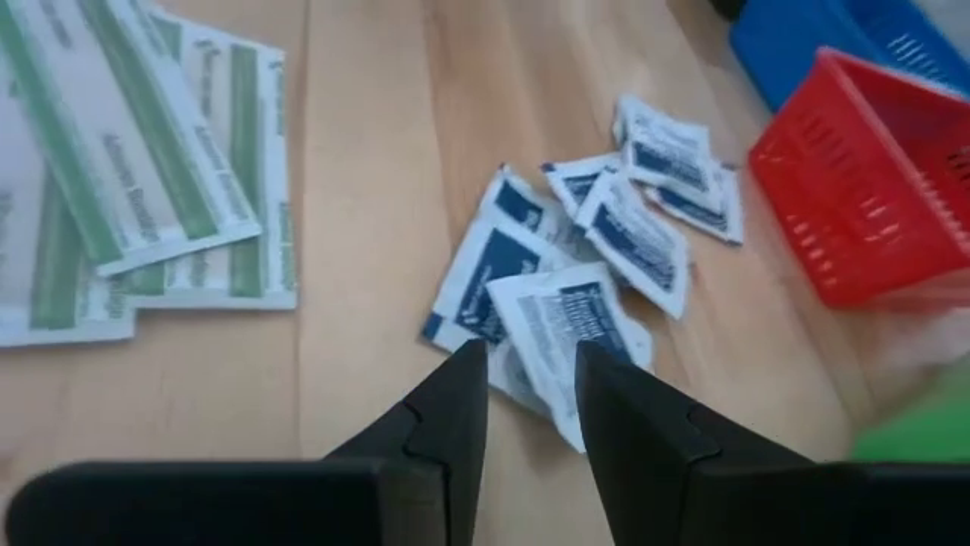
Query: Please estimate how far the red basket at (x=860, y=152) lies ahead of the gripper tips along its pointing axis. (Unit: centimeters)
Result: 11.0
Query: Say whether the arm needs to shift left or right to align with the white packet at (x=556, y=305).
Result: right
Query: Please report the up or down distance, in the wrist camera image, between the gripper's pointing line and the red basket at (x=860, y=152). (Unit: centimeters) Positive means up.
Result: +3.2
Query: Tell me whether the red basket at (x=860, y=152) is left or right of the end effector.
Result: right
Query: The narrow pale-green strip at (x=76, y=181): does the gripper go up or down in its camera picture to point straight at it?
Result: up
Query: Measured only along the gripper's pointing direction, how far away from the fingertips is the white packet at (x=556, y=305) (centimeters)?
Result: 4.3
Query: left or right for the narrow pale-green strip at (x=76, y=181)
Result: left
